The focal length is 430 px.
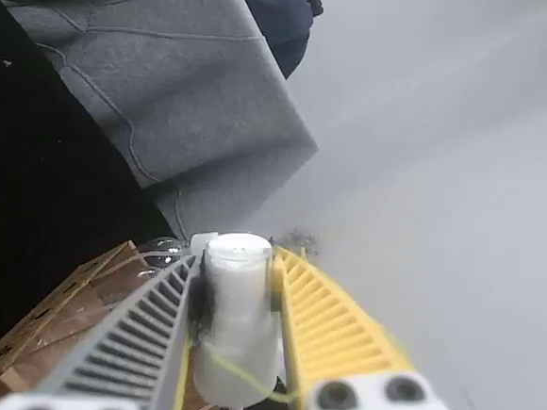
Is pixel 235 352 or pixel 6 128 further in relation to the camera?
pixel 6 128

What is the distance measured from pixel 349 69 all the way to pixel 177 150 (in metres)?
0.96

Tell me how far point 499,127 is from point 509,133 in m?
0.05

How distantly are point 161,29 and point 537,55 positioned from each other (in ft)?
4.41

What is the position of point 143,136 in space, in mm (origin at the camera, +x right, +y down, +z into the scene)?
(-205, -109, 674)

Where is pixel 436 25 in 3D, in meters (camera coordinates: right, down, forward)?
(0.534, -0.588, 1.408)

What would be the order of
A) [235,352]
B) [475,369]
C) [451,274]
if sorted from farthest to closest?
1. [451,274]
2. [475,369]
3. [235,352]

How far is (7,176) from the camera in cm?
31.4

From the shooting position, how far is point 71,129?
0.42m

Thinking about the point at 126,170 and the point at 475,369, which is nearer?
the point at 126,170

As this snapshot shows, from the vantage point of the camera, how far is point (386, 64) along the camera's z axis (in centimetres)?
146.3

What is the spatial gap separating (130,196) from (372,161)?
3.970 ft

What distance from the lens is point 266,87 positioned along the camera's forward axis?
2.127ft

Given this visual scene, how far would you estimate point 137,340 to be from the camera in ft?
0.30

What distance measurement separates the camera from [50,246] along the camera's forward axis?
0.33 m

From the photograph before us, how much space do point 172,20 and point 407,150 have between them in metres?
1.13

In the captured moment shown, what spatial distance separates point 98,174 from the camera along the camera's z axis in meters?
0.42

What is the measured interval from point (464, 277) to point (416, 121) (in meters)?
0.61

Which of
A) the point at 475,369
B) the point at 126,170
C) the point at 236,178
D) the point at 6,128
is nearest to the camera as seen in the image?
the point at 6,128

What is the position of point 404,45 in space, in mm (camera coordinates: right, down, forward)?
(438, -534, 1436)

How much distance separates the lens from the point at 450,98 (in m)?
1.48

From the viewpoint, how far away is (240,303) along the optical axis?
12.0cm

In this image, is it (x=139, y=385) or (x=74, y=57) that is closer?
(x=139, y=385)
